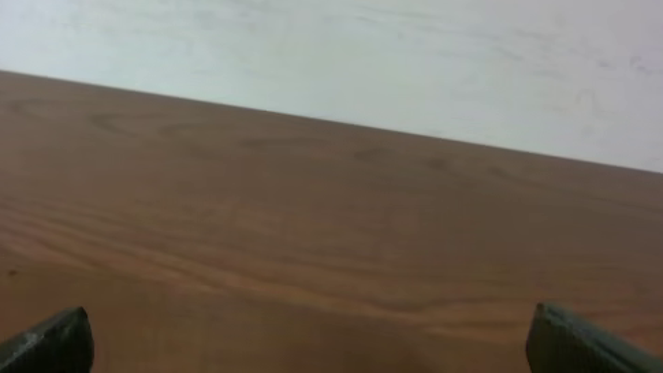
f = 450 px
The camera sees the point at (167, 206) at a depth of 39.5 centimetres.
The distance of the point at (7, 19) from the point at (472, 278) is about 66.5 centimetres.
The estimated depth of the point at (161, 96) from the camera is 60.2 centimetres.
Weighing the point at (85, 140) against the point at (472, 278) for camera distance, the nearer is the point at (472, 278).
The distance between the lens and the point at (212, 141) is 51.4 centimetres.
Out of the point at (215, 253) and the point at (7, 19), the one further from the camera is the point at (7, 19).
